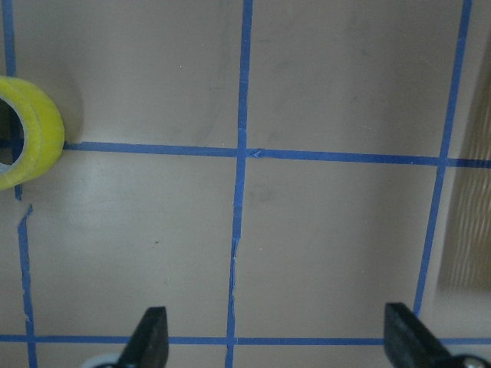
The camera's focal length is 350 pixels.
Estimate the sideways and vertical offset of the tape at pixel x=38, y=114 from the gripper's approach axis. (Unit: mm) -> Left 215 millimeters; up 109 millimeters
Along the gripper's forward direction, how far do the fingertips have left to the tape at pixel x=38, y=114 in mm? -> 195 millimeters
